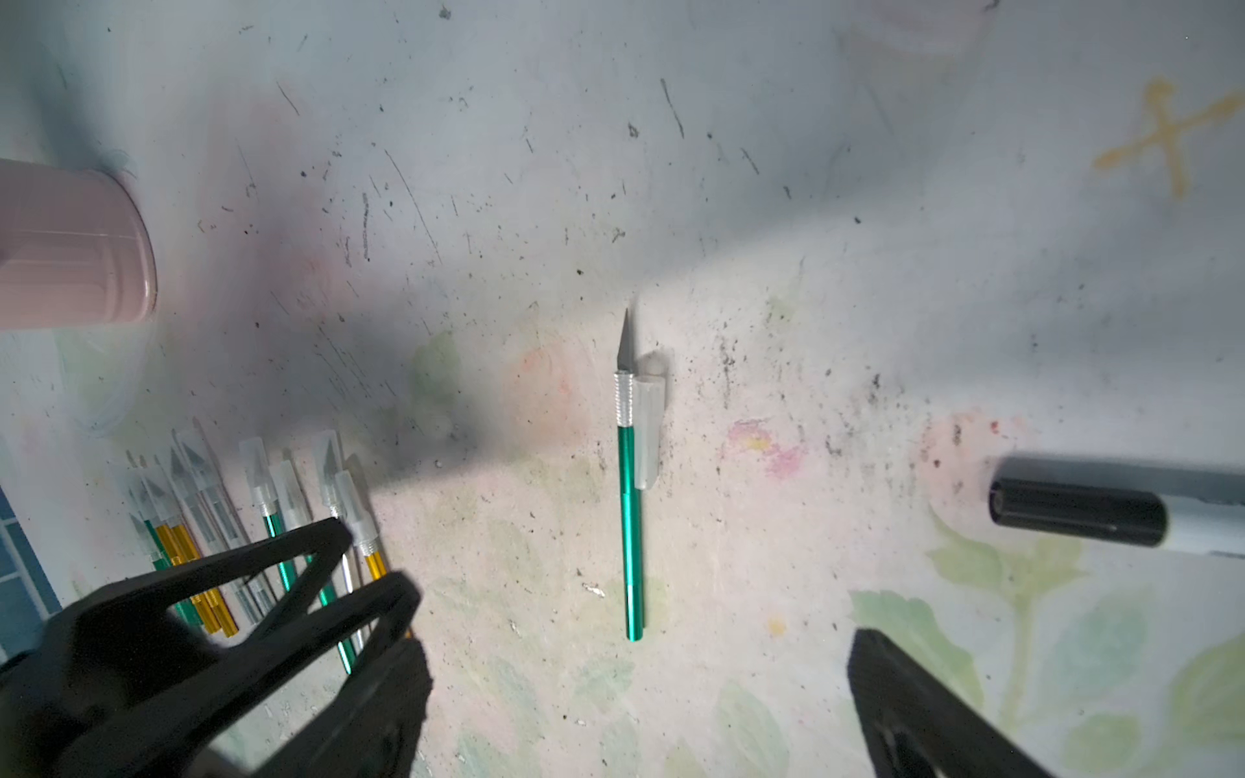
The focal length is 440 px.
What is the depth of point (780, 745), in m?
0.19
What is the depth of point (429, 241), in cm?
20.0
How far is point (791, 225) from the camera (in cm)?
14.2
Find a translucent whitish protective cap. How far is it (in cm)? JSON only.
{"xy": [650, 384], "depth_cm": 17.3}
